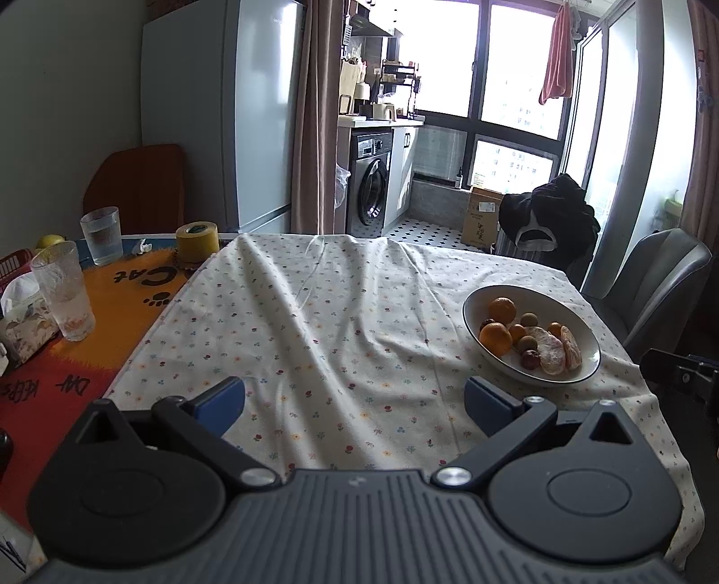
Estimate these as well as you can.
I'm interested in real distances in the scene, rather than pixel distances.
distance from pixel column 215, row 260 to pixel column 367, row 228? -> 65.9 inches or so.
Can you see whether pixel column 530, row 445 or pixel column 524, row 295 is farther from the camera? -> It's pixel column 524, row 295.
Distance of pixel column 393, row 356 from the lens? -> Approximately 15.3 inches.
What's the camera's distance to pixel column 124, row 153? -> Depth: 37.1 inches.
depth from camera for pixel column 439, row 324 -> It's about 17.7 inches away.
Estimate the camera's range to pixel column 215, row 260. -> It's roughly 20.5 inches from the lens.
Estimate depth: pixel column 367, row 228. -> Its depth is about 83.4 inches.
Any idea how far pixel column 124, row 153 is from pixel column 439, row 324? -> 48.9 inches
